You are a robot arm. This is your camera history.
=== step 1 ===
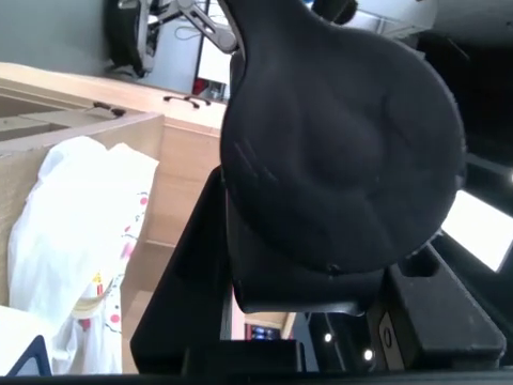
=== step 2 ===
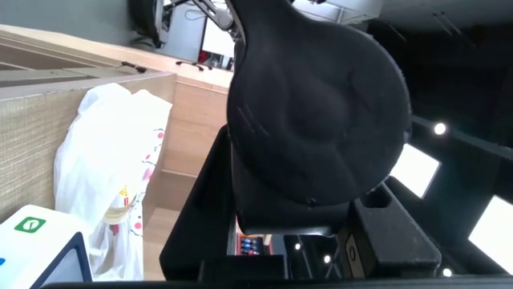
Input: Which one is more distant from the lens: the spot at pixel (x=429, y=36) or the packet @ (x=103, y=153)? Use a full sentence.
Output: Between the spot at pixel (x=429, y=36) and the packet @ (x=103, y=153), the one lying at greater depth is the spot at pixel (x=429, y=36).
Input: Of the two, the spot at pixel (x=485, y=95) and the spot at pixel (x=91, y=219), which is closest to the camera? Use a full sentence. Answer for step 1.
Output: Between the spot at pixel (x=485, y=95) and the spot at pixel (x=91, y=219), the one more in the foreground is the spot at pixel (x=91, y=219).
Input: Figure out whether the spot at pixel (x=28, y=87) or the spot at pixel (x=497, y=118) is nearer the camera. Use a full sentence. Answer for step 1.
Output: Checking the spot at pixel (x=497, y=118) against the spot at pixel (x=28, y=87), the one with less depth is the spot at pixel (x=28, y=87).
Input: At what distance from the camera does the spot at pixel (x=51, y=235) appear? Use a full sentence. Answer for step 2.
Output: The camera sees the spot at pixel (x=51, y=235) at a depth of 0.23 metres.
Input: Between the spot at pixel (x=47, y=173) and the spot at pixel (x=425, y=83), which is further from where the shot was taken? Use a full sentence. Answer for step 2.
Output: From the camera's viewpoint, the farther of the spot at pixel (x=425, y=83) and the spot at pixel (x=47, y=173) is the spot at pixel (x=425, y=83).
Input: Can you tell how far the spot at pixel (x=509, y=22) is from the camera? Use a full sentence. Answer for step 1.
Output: The spot at pixel (x=509, y=22) sits 3.43 metres from the camera.
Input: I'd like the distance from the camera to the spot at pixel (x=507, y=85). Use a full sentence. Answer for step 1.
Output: The camera sees the spot at pixel (x=507, y=85) at a depth of 3.88 metres.
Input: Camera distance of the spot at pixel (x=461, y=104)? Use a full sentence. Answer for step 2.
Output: The camera sees the spot at pixel (x=461, y=104) at a depth of 3.45 metres.
